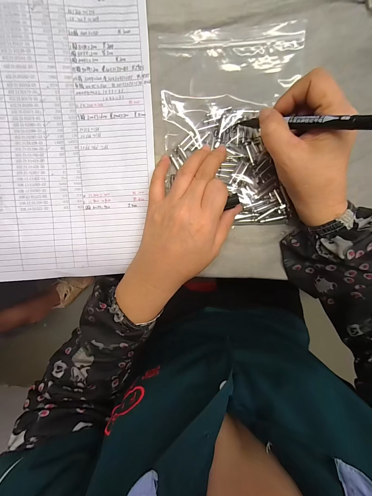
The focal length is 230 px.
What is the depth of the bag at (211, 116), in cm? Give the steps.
Endpoints: (236, 26), (236, 225)
Actual size ≈ 20.7 cm
Size in pixels = 225 - 26 = 199 px
Distance = focal length × actual size / size in pixels = 230 × 20.7 / 199 = 23.9 cm
